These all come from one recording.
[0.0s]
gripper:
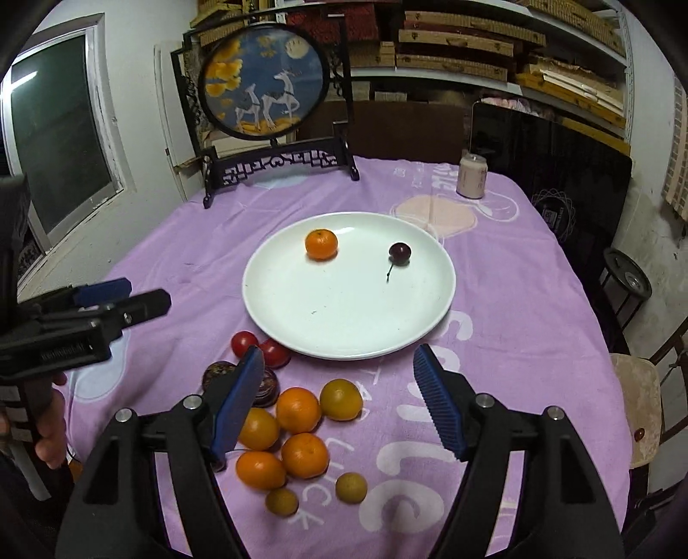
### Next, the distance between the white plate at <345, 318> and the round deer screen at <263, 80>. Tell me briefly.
roughly 55.7 cm

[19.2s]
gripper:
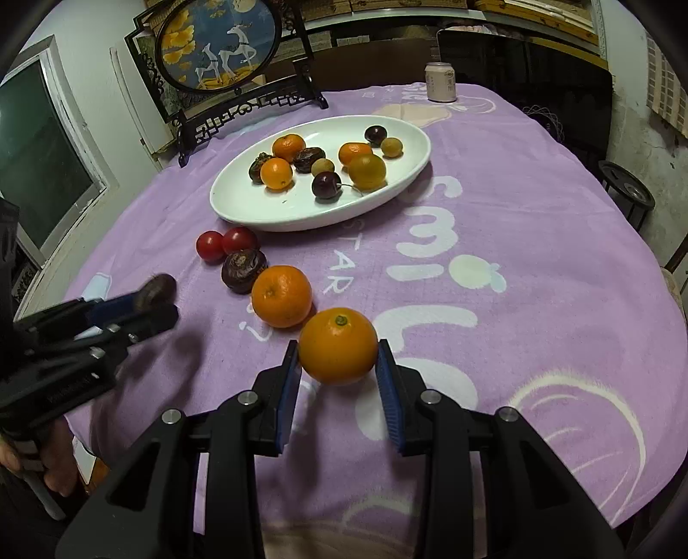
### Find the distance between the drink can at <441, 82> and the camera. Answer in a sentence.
It's roughly 39.9 cm from the lens.

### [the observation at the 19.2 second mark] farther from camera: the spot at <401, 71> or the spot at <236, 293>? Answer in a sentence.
That's the spot at <401, 71>.

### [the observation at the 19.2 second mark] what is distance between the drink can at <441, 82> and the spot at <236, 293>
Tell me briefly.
Best guess: 54.4 cm.

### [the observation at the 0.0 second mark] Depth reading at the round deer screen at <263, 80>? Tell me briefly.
45.7 cm, roughly.

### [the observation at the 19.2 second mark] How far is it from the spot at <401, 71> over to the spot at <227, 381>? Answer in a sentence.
The distance is about 132.1 cm.

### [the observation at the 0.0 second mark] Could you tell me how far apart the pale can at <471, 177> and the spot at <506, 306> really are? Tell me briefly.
About 32.8 cm, straight-line.

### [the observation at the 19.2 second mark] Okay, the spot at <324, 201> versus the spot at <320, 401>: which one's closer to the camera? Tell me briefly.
Looks like the spot at <320, 401>.

